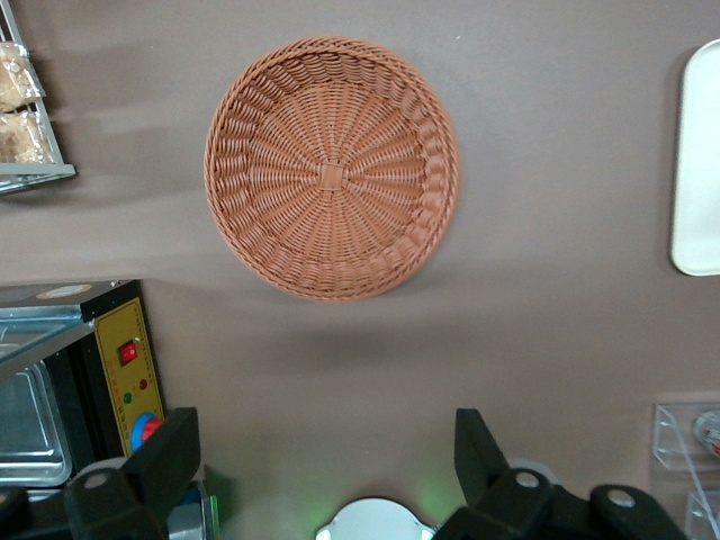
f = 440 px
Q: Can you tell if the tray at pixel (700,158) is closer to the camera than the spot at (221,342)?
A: yes
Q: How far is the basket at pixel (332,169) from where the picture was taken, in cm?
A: about 53.1cm
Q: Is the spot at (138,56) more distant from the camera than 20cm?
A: yes
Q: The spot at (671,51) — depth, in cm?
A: about 48.2cm
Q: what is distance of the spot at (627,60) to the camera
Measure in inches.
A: about 19.2in
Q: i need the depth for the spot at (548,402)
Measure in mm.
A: about 598mm
